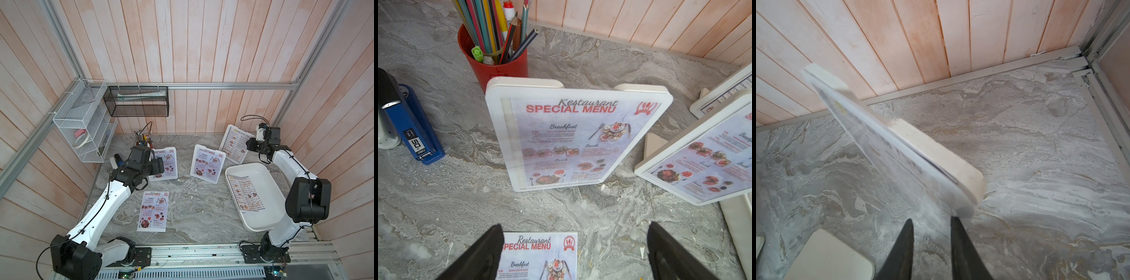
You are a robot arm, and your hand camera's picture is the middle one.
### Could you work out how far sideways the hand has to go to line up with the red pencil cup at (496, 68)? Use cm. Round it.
11 centimeters to the left, more or less.

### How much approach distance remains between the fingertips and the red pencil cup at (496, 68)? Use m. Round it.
About 0.18 meters along the axis.

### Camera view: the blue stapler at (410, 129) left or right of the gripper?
Left.

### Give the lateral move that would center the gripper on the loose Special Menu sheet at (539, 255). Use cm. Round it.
6 centimeters to the left.

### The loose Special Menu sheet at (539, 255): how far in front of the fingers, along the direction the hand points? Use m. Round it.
Roughly 0.10 meters ahead of the tips.

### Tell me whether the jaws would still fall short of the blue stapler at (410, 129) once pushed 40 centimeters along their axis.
Nope

